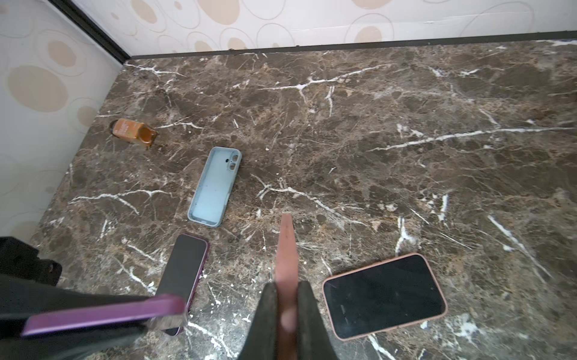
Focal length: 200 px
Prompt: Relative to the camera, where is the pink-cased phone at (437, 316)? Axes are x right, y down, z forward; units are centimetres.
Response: (18.9, 16.5, 25.5)

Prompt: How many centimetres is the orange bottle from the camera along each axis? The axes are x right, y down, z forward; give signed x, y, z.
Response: (-35.6, -9.9, 46.3)

